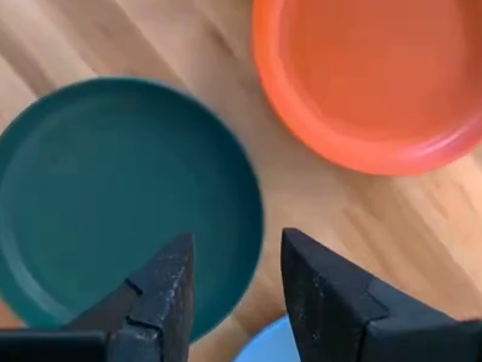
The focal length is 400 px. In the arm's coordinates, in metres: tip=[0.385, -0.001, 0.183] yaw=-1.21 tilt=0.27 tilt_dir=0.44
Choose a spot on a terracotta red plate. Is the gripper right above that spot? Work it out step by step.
Terracotta red plate: at (402, 58)
Going straight down, the gripper lands at: (221, 182)
Error right in the picture ~ 0.131 m
Error up in the picture ~ 0.089 m
Picture right, in the arm's axes = (cos(yaw), sin(yaw)) = (cos(-1.21), sin(-1.21)) = (0.353, -0.936)
Picture up, in the arm's axes = (-sin(yaw), cos(yaw)) = (0.936, 0.353)
Move = error right * picture right + error up * picture up = 0.131 * (0.353, -0.936) + 0.089 * (0.936, 0.353) = (0.130, -0.091) m
New position = tip + move = (0.385, -0.001) + (0.130, -0.091) = (0.515, -0.092) m
Distance to move = sqrt(0.130**2 + (-0.091)**2) = 0.159 m
Lined up (within 0.02 m)? 0.159 >= 0.02, so no
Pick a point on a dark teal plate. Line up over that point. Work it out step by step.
Dark teal plate: at (114, 197)
Going straight down, the gripper lands at: (221, 182)
Error right in the picture ~ -0.078 m
Error up in the picture ~ -0.012 m
Picture right, in the arm's axes = (cos(yaw), sin(yaw)) = (cos(-1.21), sin(-1.21)) = (0.353, -0.936)
Picture up, in the arm's axes = (-sin(yaw), cos(yaw)) = (0.936, 0.353)
Move = error right * picture right + error up * picture up = -0.078 * (0.353, -0.936) + (-0.012) * (0.936, 0.353) = (-0.039, 0.069) m
New position = tip + move = (0.385, -0.001) + (-0.039, 0.069) = (0.346, 0.068) m
Distance to move = sqrt((-0.039)**2 + 0.069**2) = 0.079 m
Lined up already (within 0.02 m)? 0.079 >= 0.02, so no
